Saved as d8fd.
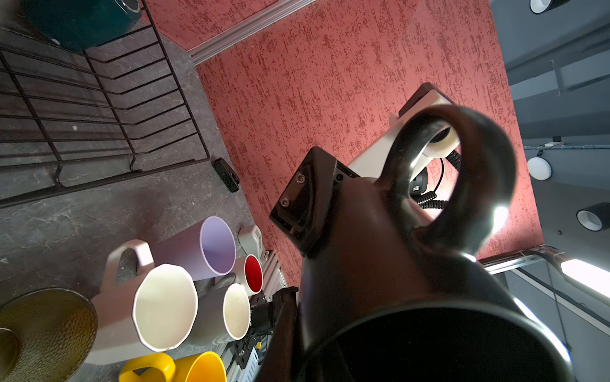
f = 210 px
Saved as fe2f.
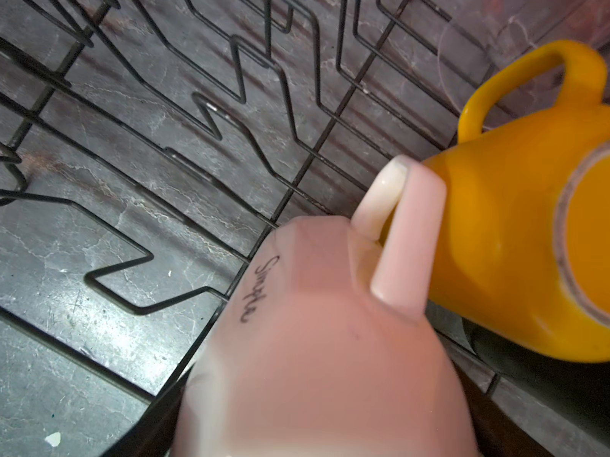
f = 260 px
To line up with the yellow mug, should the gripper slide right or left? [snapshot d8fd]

Left.

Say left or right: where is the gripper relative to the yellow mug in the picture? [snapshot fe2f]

Left.

